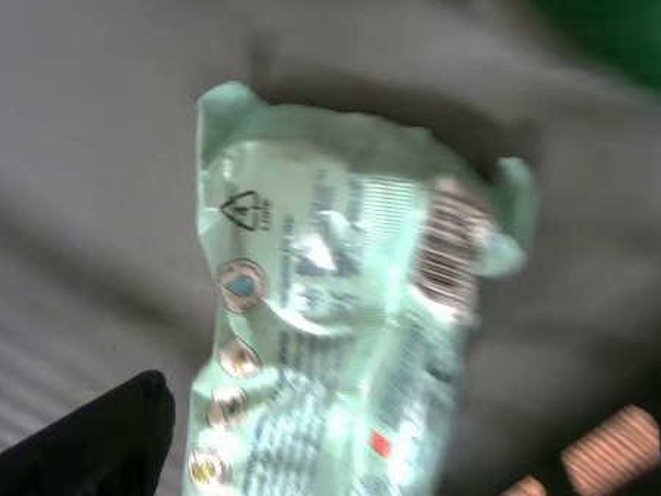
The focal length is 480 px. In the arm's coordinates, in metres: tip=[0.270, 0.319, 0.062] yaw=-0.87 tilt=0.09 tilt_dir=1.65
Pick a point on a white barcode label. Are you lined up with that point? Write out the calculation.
White barcode label: at (458, 220)
Going straight down, the gripper lands at: (390, 353)
Error right in the image ≈ 0.014 m
Error up in the image ≈ 0.030 m
Image right, in the arm's axes = (cos(yaw), sin(yaw)) = (cos(-0.87), sin(-0.87)) = (0.645, -0.764)
Image up, in the arm's axes = (-sin(yaw), cos(yaw)) = (0.764, 0.645)
Move = error right × image right + error up × image up = 0.014 × (0.645, -0.764) + 0.030 × (0.764, 0.645) = (0.032, 0.009) m
Target = tip + move = (0.270, 0.319) + (0.032, 0.009) = (0.302, 0.328) m
Length of the move = √(0.032² + 0.009²) = 0.033 m
Lined up (within 0.02 m)? 0.033 ≥ 0.02, so no
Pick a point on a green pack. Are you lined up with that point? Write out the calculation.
Green pack: at (356, 228)
Going straight down, the gripper lands at: (390, 353)
Error right in the image ≈ -0.007 m
Error up in the image ≈ 0.028 m
Image right, in the arm's axes = (cos(yaw), sin(yaw)) = (cos(-0.87), sin(-0.87)) = (0.645, -0.764)
Image up, in the arm's axes = (-sin(yaw), cos(yaw)) = (0.764, 0.645)
Move = error right × image right + error up × image up = -0.007 × (0.645, -0.764) + 0.028 × (0.764, 0.645) = (0.017, 0.023) m
Target = tip + move = (0.270, 0.319) + (0.017, 0.023) = (0.287, 0.342) m
Length of the move = √(0.017² + 0.023²) = 0.029 m
Lined up (within 0.02 m)? 0.029 ≥ 0.02, so no
